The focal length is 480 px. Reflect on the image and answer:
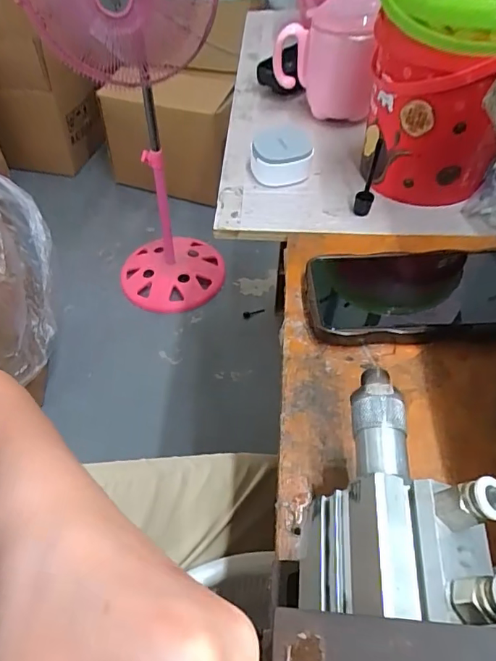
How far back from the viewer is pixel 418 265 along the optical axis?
1.670ft

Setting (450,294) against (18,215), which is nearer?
(450,294)

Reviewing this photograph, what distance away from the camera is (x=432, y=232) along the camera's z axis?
0.429m

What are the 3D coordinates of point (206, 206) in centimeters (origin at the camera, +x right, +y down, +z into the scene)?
(-14.8, -40.1, 164.3)

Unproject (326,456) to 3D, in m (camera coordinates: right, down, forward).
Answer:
(0.046, 0.077, 0.291)

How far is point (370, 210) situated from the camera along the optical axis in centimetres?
44.2

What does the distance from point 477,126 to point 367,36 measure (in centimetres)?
14.2

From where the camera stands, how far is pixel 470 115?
389mm

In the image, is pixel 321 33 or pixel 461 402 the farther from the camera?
pixel 321 33

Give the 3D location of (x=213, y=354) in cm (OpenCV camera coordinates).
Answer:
(-9.6, 6.9, 128.0)

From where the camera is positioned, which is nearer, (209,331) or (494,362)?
(494,362)

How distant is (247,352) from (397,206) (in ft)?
2.778

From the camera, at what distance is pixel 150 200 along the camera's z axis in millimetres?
1592

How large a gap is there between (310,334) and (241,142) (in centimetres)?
25.7

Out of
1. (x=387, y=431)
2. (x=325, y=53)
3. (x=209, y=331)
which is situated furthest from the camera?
(x=209, y=331)

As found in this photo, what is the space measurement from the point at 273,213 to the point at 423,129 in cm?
13.1

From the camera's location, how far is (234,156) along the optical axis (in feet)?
1.683

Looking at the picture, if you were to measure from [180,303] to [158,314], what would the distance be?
0.230 ft

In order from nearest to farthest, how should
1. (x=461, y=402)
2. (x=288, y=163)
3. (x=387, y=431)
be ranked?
(x=387, y=431) < (x=461, y=402) < (x=288, y=163)

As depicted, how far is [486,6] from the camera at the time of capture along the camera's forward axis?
0.340 m

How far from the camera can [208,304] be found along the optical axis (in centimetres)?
134.4

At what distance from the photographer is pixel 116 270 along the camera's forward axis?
1494mm
